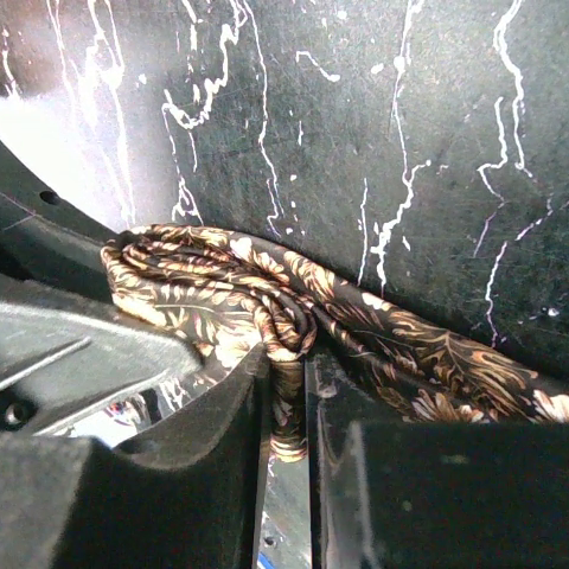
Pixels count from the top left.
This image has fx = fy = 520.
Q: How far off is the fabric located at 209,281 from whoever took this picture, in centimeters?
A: That's 15 centimetres.
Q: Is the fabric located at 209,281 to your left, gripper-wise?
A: Yep.
